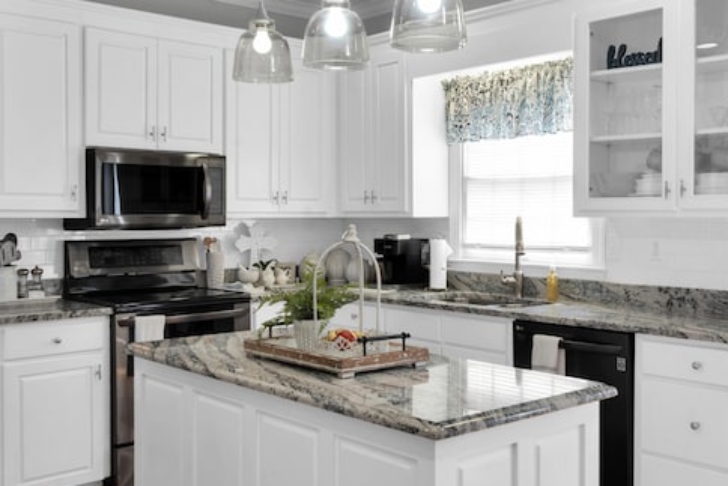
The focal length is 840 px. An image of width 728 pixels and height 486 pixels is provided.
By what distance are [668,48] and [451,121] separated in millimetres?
1671

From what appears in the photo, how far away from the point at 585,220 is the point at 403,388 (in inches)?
99.0

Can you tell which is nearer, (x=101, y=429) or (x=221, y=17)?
(x=101, y=429)

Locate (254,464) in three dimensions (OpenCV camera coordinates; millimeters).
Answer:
(-327, 665, 2551)

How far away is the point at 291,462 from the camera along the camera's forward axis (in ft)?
7.92

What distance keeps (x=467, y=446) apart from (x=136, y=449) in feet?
4.97

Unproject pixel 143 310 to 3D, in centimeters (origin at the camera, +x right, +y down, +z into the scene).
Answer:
(-110, 34, 424)

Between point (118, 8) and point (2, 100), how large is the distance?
2.54ft

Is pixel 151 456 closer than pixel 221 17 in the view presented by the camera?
Yes

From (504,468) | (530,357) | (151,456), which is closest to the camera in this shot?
(504,468)

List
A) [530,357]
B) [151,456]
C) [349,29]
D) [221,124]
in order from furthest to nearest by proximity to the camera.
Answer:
[221,124]
[530,357]
[151,456]
[349,29]

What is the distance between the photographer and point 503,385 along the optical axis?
233cm

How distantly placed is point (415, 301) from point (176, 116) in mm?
1674

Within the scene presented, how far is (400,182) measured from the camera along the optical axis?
5.05m

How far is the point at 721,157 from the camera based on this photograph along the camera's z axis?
3.47 meters

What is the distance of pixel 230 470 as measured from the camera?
2.64 metres

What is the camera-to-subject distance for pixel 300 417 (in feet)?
7.81

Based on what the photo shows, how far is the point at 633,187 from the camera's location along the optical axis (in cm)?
380

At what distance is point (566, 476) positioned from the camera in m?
2.30

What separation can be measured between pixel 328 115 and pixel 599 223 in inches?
77.1

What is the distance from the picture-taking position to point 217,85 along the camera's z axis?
4852 millimetres

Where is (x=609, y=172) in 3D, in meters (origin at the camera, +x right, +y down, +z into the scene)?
(1.15, -0.33, 3.90)
